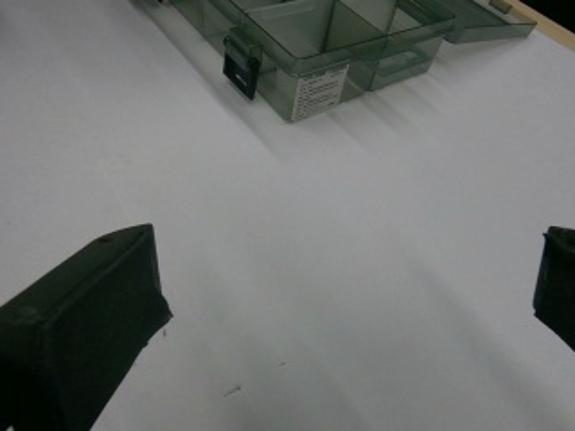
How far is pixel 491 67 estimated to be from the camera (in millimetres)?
290

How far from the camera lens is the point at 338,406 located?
0.455 ft

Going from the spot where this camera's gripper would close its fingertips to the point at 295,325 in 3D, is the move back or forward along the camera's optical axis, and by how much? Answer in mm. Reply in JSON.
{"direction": "forward", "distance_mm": 43}

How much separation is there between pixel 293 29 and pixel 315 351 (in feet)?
0.61

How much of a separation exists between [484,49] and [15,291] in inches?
13.55

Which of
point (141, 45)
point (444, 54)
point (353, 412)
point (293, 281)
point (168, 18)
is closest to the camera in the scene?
point (353, 412)

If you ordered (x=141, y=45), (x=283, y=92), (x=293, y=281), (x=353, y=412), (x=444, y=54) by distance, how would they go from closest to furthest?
(x=353, y=412) < (x=293, y=281) < (x=283, y=92) < (x=141, y=45) < (x=444, y=54)

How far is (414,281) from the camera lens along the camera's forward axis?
0.565 feet

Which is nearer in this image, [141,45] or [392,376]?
[392,376]

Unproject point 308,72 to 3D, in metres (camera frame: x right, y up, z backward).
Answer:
(0.011, 0.071, -0.194)

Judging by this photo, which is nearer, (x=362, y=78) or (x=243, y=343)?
(x=243, y=343)

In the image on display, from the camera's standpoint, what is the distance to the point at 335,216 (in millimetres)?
188

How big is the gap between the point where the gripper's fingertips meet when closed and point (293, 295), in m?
0.06

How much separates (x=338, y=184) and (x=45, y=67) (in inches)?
6.88

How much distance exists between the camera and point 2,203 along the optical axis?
0.17 metres

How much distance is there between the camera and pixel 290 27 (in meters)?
0.23

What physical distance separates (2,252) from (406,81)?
0.800ft

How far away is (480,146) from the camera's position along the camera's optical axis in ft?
0.77

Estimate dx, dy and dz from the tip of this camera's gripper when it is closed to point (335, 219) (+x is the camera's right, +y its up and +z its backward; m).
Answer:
(0.007, 0.006, -0.076)

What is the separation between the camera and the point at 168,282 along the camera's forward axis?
0.521 ft

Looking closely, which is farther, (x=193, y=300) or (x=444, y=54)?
(x=444, y=54)

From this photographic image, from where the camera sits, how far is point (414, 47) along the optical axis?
0.23 metres

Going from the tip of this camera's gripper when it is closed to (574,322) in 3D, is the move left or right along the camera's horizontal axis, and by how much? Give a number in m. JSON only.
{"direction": "right", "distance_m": 0.041}

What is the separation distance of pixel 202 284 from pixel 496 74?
0.874 ft

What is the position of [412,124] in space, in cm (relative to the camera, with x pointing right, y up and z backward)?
(7.7, 5.6, -23.6)

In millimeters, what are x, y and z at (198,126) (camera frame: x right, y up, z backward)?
(-47, 48, -212)

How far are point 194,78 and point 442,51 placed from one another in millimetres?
190
